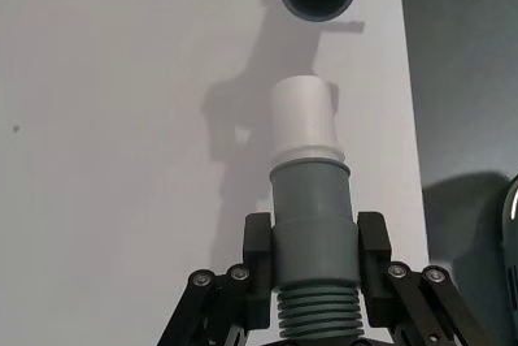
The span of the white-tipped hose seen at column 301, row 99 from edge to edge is 0.9 inches.
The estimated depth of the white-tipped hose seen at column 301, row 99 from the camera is 7.5 inches.
